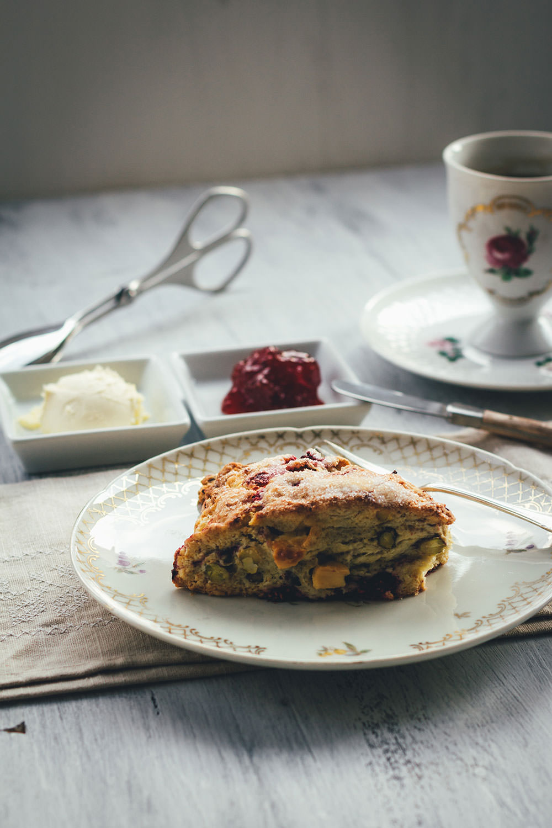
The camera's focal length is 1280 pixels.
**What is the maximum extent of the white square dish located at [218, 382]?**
9 centimeters

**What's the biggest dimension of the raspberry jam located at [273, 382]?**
5 centimeters

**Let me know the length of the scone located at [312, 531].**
10 centimeters

